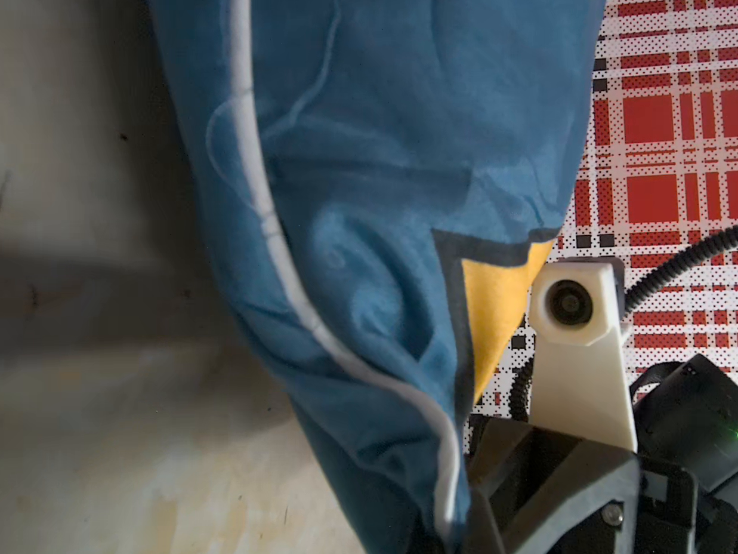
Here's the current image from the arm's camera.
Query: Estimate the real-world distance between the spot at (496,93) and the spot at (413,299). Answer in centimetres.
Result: My estimate is 5.2 cm.
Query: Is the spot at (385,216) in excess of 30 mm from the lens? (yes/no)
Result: yes
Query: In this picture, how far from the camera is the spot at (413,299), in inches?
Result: Roughly 3.3 in from the viewpoint.
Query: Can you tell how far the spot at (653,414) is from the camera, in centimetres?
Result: Depth: 20.2 cm.
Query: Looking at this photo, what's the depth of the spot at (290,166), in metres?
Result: The depth is 0.080 m.
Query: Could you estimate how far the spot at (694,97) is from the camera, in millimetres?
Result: About 514 mm.
